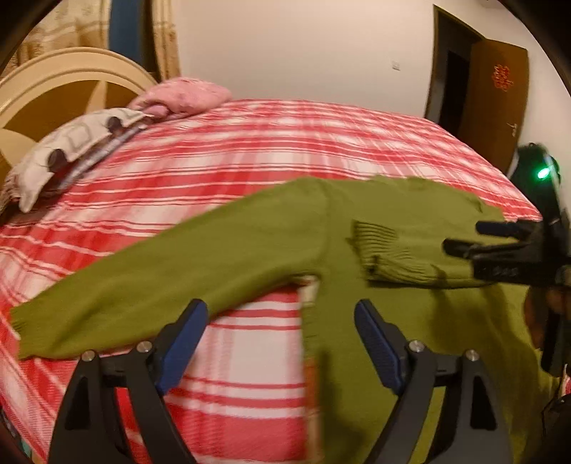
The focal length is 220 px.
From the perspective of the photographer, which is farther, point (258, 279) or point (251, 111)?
point (251, 111)

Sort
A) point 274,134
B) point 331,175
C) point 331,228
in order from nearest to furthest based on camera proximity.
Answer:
point 331,228 → point 331,175 → point 274,134

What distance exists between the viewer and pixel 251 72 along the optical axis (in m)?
1.35

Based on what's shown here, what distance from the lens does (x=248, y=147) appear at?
0.41 m

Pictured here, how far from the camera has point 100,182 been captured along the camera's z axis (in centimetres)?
34.9

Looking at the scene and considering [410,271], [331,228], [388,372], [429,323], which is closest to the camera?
[388,372]

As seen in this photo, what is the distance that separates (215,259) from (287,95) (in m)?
1.86

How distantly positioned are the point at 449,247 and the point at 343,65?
6.647ft

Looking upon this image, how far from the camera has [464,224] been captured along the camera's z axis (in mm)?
241

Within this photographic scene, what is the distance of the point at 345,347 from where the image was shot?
13.7 cm

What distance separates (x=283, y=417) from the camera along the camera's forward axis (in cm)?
10.7

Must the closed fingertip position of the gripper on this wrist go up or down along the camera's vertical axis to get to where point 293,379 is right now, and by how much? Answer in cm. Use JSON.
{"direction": "down", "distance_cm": 5.6}

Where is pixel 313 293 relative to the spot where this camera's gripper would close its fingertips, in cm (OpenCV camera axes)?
(2.8, 0.5, 4.0)

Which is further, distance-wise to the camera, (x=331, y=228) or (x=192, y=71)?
(x=192, y=71)

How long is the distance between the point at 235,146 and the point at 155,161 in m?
0.18

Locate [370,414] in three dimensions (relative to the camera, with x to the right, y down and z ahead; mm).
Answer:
(60, 111, 99)

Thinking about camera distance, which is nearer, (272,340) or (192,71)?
(272,340)

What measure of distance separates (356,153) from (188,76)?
1.67 m

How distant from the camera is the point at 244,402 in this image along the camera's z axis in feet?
0.37

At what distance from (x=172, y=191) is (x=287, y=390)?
11.95 inches

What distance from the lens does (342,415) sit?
10.1 cm

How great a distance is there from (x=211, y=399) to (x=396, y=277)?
17.5 centimetres

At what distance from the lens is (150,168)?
0.37 meters

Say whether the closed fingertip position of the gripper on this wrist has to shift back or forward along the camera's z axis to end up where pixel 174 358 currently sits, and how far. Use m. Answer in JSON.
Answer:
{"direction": "back", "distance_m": 0.058}

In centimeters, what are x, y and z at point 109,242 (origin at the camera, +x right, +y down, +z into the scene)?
(-21.1, -0.1, 21.4)

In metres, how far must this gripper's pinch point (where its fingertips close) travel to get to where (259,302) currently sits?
0.04

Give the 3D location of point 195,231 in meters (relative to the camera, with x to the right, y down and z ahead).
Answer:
(-0.089, -0.013, 0.222)
